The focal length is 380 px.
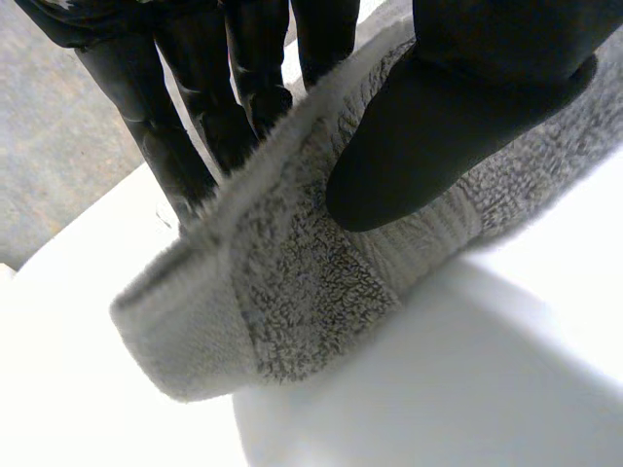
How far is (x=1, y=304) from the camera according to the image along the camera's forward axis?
475mm

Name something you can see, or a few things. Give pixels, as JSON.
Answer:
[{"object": "towel", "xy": [292, 291]}]

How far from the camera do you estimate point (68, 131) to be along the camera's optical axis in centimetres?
57.2

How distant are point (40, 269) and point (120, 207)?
0.440 ft

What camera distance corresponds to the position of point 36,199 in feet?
1.91

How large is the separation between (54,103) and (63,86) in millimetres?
29

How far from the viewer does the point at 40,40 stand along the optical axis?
525 mm

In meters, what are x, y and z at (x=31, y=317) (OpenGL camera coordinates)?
(-0.281, -0.081, -0.378)

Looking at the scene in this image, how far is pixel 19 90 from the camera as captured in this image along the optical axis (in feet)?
1.74

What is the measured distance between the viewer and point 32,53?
1.723 ft

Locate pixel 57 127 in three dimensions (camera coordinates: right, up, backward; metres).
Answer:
(-0.380, 0.163, -0.565)

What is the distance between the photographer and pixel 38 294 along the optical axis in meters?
0.42

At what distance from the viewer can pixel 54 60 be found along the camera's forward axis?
53.8cm

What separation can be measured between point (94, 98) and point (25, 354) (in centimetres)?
41.0

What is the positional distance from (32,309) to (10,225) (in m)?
0.27
